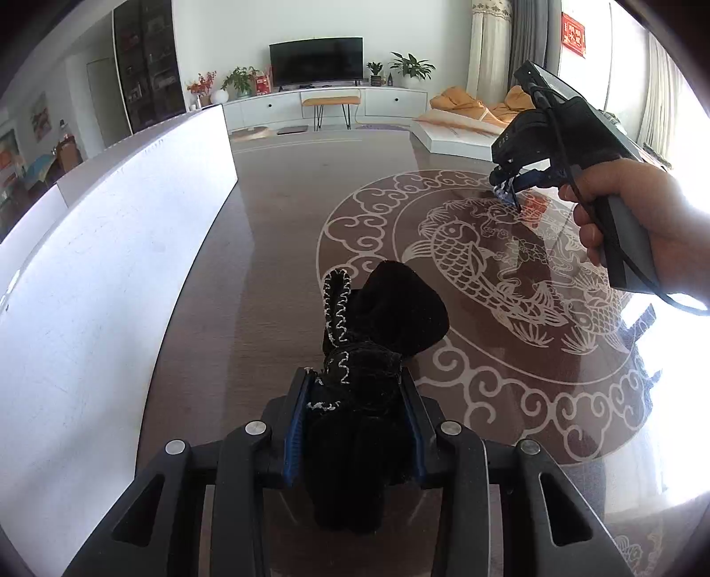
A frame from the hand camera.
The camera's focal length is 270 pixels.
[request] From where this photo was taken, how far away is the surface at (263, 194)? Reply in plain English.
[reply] Measured from the camera, the surface at (263, 194) is 261 mm away.
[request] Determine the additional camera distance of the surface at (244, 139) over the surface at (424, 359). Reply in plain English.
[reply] The distance from the camera to the surface at (244, 139) exceeds that to the surface at (424, 359) by 1760 mm.
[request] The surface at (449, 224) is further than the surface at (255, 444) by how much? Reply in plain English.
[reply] With the surface at (255, 444) set to zero depth, the surface at (449, 224) sits at 152 mm.
